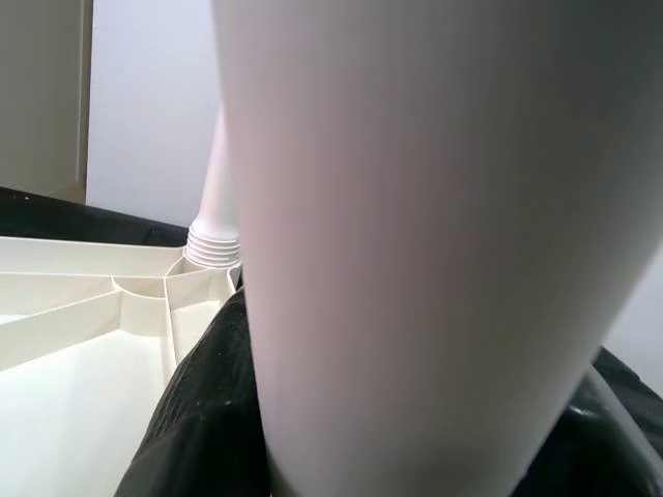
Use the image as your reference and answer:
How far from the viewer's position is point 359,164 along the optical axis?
0.141 ft

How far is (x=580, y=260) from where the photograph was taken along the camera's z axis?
48 millimetres

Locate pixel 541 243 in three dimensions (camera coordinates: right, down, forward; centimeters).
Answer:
(2.3, 0.0, 4.6)

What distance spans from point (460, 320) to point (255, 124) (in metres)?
0.033

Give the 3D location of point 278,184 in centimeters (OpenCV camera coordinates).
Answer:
(-0.6, -0.7, 4.9)

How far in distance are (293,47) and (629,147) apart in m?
0.035

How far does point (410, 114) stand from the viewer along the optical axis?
0.040 meters

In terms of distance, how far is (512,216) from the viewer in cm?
4.4

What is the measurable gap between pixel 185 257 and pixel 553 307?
408mm

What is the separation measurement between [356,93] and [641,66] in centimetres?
2.6

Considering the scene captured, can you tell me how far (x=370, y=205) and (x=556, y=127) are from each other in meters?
0.020

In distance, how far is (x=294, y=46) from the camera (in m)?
0.042

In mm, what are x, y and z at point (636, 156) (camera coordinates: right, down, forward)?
(31, -9, 43)

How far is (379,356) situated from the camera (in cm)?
5.3

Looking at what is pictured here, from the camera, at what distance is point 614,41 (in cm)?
3.8

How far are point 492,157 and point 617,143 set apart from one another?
0.042 ft

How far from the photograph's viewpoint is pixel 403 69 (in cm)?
3.9

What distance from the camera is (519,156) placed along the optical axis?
4.1 cm
